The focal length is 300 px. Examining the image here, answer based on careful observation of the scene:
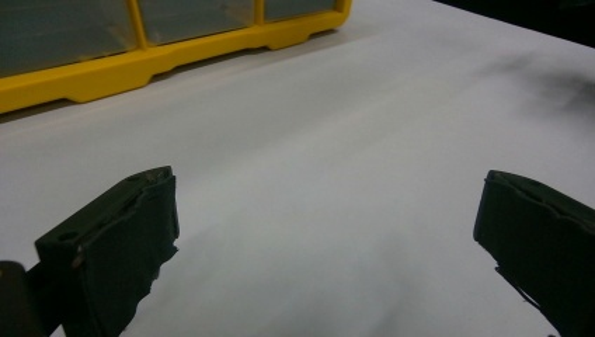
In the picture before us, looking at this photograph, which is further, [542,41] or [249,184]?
[542,41]

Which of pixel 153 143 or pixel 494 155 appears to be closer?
pixel 153 143

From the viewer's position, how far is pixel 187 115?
8.94 inches

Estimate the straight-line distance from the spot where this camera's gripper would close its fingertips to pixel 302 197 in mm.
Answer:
69

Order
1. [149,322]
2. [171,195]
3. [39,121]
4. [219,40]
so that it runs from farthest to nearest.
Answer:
[219,40] → [39,121] → [149,322] → [171,195]

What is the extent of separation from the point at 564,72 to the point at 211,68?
0.422 m

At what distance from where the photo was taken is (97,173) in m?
0.177

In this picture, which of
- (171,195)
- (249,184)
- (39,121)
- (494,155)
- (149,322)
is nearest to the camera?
(171,195)

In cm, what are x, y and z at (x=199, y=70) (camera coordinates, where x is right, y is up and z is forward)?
(-8.9, 9.0, 28.0)

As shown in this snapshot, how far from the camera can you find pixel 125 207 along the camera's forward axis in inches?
2.75

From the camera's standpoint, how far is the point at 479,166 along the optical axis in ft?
0.721

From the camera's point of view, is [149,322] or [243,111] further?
[243,111]

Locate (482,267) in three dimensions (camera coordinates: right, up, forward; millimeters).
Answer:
(98, -52, 158)

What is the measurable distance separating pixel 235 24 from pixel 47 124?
0.588 feet

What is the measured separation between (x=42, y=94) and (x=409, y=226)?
0.256 meters

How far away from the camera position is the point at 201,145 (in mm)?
205

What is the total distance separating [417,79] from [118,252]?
321mm

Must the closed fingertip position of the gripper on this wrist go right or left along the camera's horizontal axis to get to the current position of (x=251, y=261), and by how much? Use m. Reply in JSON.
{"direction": "left", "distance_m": 0.032}

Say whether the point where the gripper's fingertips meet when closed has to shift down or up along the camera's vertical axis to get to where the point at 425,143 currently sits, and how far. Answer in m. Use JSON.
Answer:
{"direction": "up", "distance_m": 0.025}

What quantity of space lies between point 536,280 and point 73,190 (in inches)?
8.03

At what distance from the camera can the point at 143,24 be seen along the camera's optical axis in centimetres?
23.8

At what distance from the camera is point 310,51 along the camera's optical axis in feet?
1.117

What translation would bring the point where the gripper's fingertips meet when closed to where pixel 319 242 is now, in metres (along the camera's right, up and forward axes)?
(0.001, -0.032, 0.046)

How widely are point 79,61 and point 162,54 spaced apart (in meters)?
0.058

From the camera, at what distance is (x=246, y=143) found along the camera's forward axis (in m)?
0.211

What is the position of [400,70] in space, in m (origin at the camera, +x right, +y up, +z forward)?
(0.112, 0.104, 0.326)

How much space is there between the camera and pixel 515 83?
33.4cm
